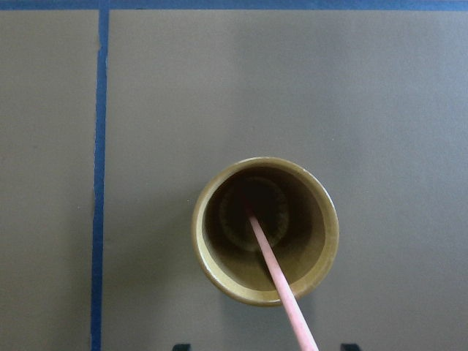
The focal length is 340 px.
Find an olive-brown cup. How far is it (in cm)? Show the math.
Pixel: (207, 257)
Endpoints: (198, 257), (333, 203)
Size in pixels = √((333 − 198)² + (257 − 203)²) = 145 px
True size ≈ 8.0 cm
Depth = focal length × true size ÷ size in pixels = 340 × 8.0 ÷ 145 = 18.8 cm
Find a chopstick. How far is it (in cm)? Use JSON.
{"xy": [281, 285], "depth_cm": 18.1}
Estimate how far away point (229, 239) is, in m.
0.307
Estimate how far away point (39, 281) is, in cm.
31.6
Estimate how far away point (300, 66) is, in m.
0.323
